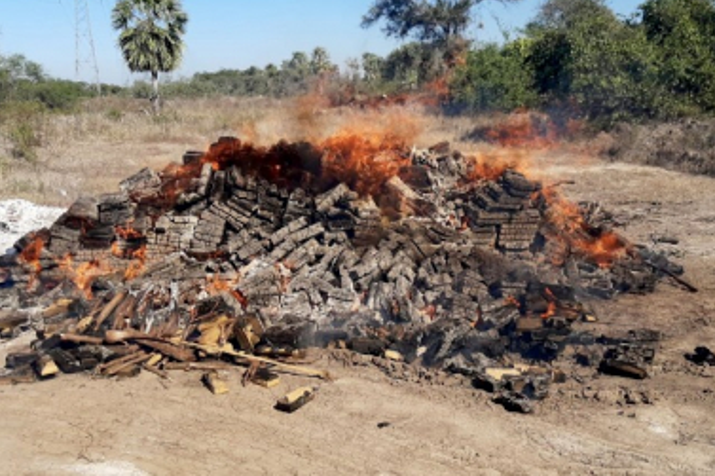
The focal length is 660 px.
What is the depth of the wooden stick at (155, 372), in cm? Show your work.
Edge pixels: (144, 365), (168, 377)
Physical size ~ 30.0 cm
Apparent size = sqrt((168 - 144)**2 + (377 - 365)**2) = 27 px
Distance from the camera = focal length * physical size / apparent size = 660 * 30.0 / 27 = 733.3 cm
